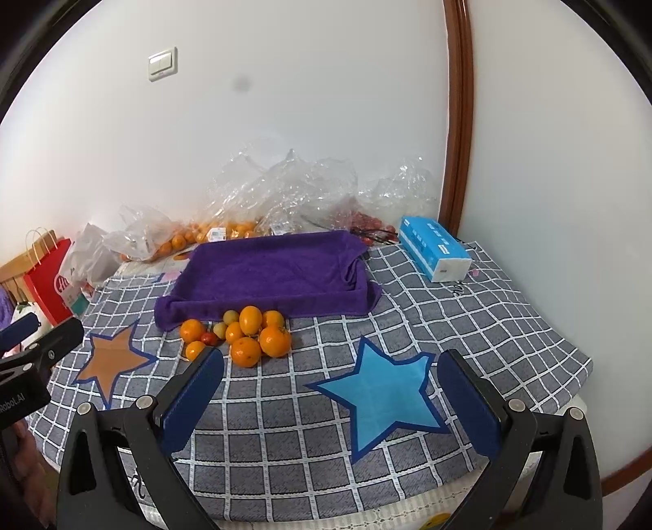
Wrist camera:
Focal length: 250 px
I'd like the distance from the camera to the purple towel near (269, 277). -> Roughly 46 cm
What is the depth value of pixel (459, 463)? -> Roughly 19 cm
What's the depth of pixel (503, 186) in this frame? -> Roughly 47 cm
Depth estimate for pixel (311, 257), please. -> Roughly 51 cm
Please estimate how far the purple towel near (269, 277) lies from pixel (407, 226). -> Roughly 30 cm
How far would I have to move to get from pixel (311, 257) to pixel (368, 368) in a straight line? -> Roughly 28 cm
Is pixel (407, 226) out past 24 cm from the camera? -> Yes
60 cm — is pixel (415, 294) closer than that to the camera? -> Yes
